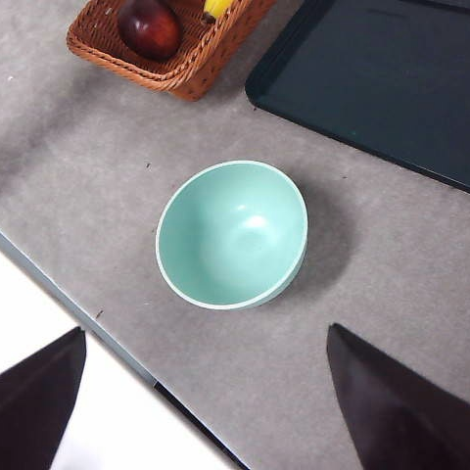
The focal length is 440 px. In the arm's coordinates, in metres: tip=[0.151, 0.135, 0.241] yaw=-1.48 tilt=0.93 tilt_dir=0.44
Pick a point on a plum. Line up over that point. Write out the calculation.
Plum: at (148, 26)
Going straight down, the gripper lands at: (336, 415)
Error right in the picture ≈ -0.134 m
Error up in the picture ≈ 0.371 m
Picture right, in the arm's axes = (cos(yaw), sin(yaw)) = (cos(-1.48), sin(-1.48)) = (0.091, -0.996)
Picture up, in the arm's axes = (-sin(yaw), cos(yaw)) = (0.996, 0.091)
Move = error right * picture right + error up * picture up = -0.134 * (0.091, -0.996) + 0.371 * (0.996, 0.091) = (0.357, 0.167) m
New position = tip + move = (0.151, 0.135) + (0.357, 0.167) = (0.508, 0.302) m
Distance to move = sqrt(0.357^2 + 0.167^2) = 0.394 m
Lined up to begin with (within 0.02 m)? 0.394 >= 0.02, so no
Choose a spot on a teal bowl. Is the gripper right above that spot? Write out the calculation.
Teal bowl: at (230, 235)
Going straight down, the gripper lands at: (336, 415)
Error right in the picture ≈ -0.067 m
Error up in the picture ≈ 0.142 m
Picture right, in the arm's axes = (cos(yaw), sin(yaw)) = (cos(-1.48), sin(-1.48)) = (0.091, -0.996)
Picture up, in the arm's axes = (-sin(yaw), cos(yaw)) = (0.996, 0.091)
Move = error right * picture right + error up * picture up = -0.067 * (0.091, -0.996) + 0.142 * (0.996, 0.091) = (0.135, 0.080) m
New position = tip + move = (0.151, 0.135) + (0.135, 0.080) = (0.286, 0.215) m
Distance to move = sqrt(0.135^2 + 0.080^2) = 0.157 m
Lined up (within 0.02 m)? 0.157 >= 0.02, so no
